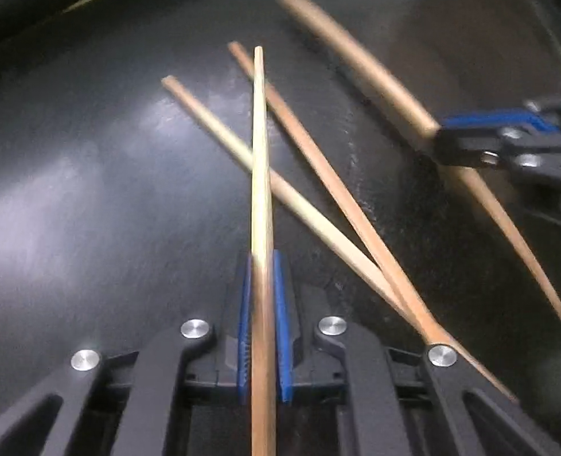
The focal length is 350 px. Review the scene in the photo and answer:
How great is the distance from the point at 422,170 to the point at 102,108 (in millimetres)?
162

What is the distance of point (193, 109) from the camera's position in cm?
15.6

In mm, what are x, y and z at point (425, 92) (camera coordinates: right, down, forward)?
(85, -74, 178)

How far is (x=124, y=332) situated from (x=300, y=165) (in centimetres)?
10.3

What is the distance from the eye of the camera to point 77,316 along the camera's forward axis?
123mm

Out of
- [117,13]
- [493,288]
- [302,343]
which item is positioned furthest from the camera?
[117,13]

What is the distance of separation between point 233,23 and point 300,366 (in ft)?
0.60

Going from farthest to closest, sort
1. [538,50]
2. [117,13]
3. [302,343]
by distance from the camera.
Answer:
[538,50]
[117,13]
[302,343]

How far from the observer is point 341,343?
0.262ft

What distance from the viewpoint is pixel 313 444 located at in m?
0.12

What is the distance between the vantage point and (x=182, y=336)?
80 mm

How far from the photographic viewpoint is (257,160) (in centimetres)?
13.8

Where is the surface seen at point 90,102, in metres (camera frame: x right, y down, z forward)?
(-0.096, -0.060, 0.150)

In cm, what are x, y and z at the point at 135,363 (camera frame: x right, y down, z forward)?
(-3.1, 3.2, 7.0)

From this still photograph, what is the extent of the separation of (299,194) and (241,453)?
0.363 feet

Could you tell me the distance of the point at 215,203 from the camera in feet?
0.47

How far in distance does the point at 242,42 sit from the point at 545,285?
0.704 feet

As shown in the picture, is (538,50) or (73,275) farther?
(538,50)

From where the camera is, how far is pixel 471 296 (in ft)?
0.48

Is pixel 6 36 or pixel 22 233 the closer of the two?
pixel 22 233

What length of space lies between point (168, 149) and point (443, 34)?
0.648ft

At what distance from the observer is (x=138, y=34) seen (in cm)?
16.7

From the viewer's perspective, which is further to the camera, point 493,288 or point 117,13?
point 117,13
